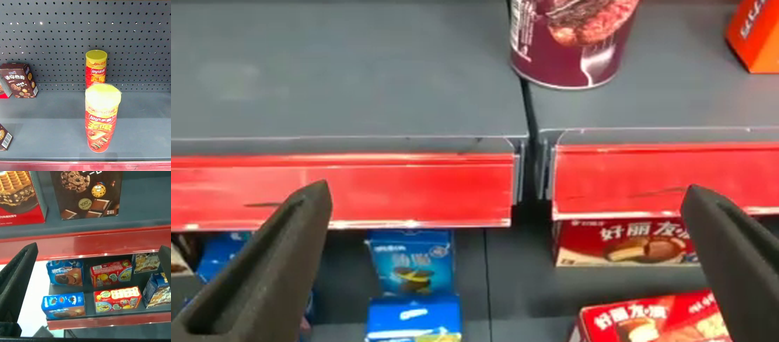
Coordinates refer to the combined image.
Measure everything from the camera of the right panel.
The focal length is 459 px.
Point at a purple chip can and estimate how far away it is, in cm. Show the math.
Position in the image: (576, 16)
Edge pixels: (510, 24), (631, 24)
Size in pixels = 631 - 510 = 121 px
Real size ~ 6.3 cm
Depth = focal length * real size / size in pixels = 459 * 6.3 / 121 = 23.9 cm
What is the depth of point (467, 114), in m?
0.246
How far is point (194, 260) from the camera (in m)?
0.656
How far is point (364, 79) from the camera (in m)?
0.265
